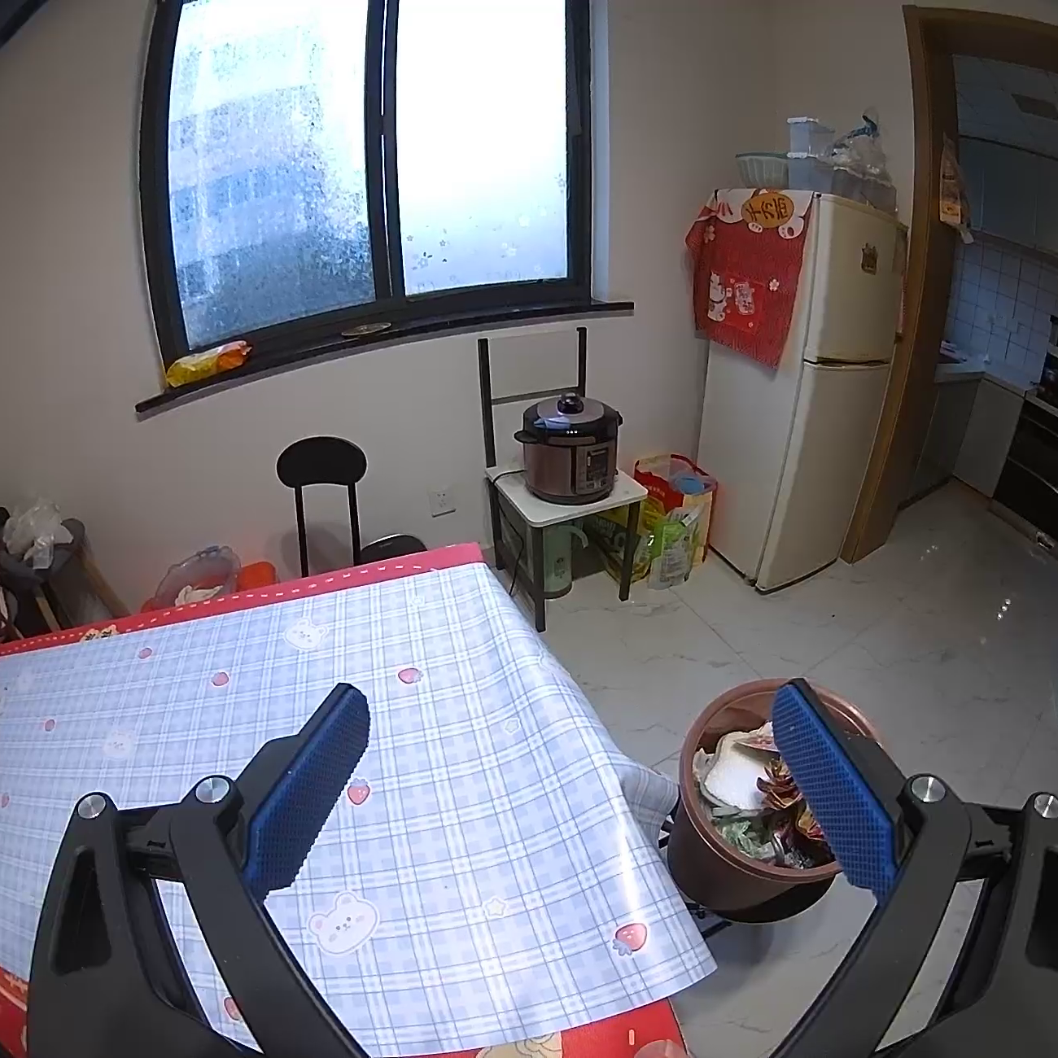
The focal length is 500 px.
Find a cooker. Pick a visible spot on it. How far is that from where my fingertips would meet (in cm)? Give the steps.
Where the fingertips would meet: pixel (572, 680), depth ≈ 12.9 cm
Cooker: pixel (570, 435), depth ≈ 129.8 cm
Forward = object depth − fingertip depth = 129.8 − 12.9 = 116.9 cm
Right of the fingertips ≈ 0.7 cm
Down from the fingertips ≈ -31.6 cm
Total distance = √(forward² + right² + down²) = √(116.9² + 0.7² + (-31.6)²) = 121.1 cm
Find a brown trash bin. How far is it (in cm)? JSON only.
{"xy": [715, 876], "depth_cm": 44.2}
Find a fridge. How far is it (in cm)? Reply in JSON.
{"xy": [788, 439], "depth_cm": 141.9}
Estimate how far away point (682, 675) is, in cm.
146.2
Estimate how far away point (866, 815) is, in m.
0.064
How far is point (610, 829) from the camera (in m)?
0.367
